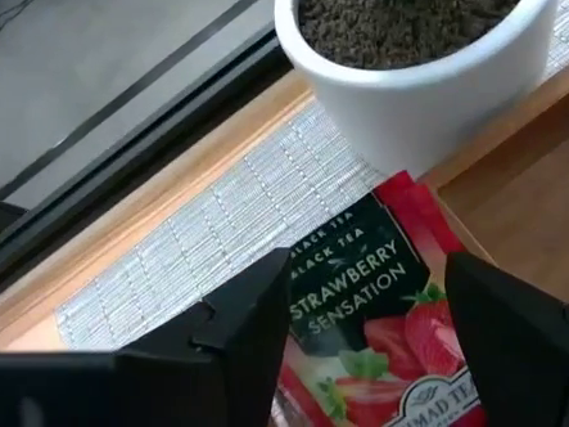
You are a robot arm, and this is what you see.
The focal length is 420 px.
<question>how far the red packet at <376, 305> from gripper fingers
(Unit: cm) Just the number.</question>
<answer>1.2</answer>
